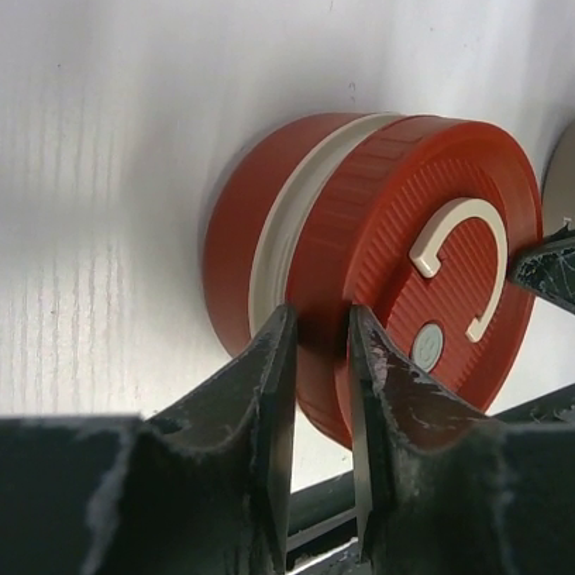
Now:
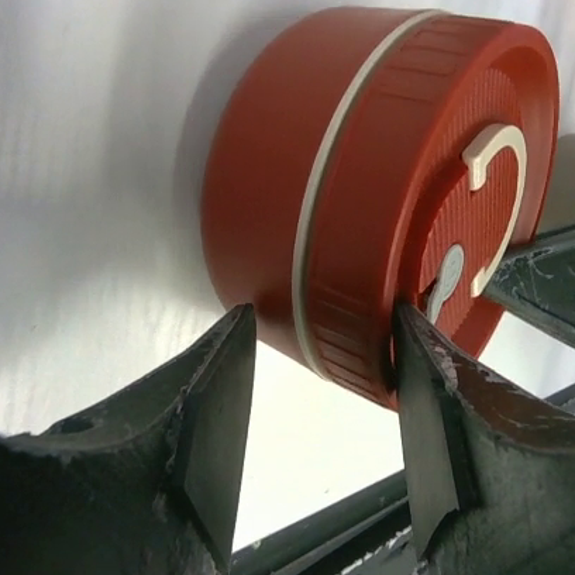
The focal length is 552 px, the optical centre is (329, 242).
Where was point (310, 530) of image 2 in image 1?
[334, 494]
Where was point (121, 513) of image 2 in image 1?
on the gripper
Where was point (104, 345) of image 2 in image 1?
[117, 325]
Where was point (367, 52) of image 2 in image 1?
moved
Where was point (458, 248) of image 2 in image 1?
moved
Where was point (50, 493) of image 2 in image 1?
on the gripper
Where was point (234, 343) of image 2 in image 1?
on the gripper
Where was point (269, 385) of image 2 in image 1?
hidden
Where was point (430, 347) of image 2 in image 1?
on the gripper
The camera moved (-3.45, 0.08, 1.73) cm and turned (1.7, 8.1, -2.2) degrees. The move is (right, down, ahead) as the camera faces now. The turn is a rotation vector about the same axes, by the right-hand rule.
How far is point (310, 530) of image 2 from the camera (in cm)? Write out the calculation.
Match in image 1: (334, 494)
Lens distortion: small
With the camera's turn undone = (334, 494) rotated by (-1.7, -8.1, 2.2) degrees = (245, 515)
Parallax in x = 245 - 310 = -65 px
Pixels from centre = 245 - 329 = -84 px
Depth = (focal length * move right - pixels from centre * move ahead) / parallax = (552 * (-3.45) - (-84) * 1.73) / (-65) = (-1904.4 - (-145.32)) / (-65) = -1759.08 / (-65) = 27.1 cm
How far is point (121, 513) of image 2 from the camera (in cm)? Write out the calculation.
Match in image 1: it moves with the camera, so can't triangulate
Depth by eye: about 5.5 cm
